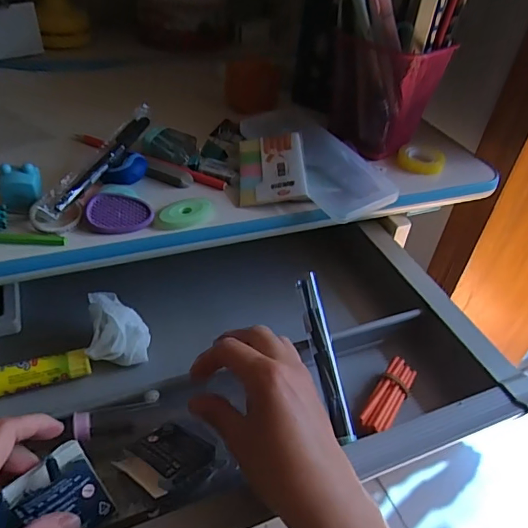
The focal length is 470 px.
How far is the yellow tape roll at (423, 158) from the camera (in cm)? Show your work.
Edges: (396, 157), (445, 163)
Real size ~ 5.1 cm
Size in the image = sqrt((445 - 396)**2 + (163 - 157)**2) = 49 px
Depth = focal length * real size / size in the image = 470 * 5.1 / 49 = 48.9 cm
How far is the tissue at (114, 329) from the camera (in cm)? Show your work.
Edges: (114, 293), (114, 364)
Real size ~ 6.0 cm
Size in the image = 364 - 293 = 71 px
Depth = focal length * real size / size in the image = 470 * 6.0 / 71 = 39.7 cm
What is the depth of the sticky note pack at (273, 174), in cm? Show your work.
Edges: (273, 136), (273, 203)
Real size ~ 6.0 cm
Size in the image = 203 - 136 = 67 px
Depth = focal length * real size / size in the image = 470 * 6.0 / 67 = 42.1 cm
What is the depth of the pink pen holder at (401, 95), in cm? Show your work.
Edges: (369, 41), (370, 160)
Real size ~ 11.9 cm
Size in the image = sqrt((370 - 369)**2 + (160 - 41)**2) = 119 px
Depth = focal length * real size / size in the image = 470 * 11.9 / 119 = 47.0 cm
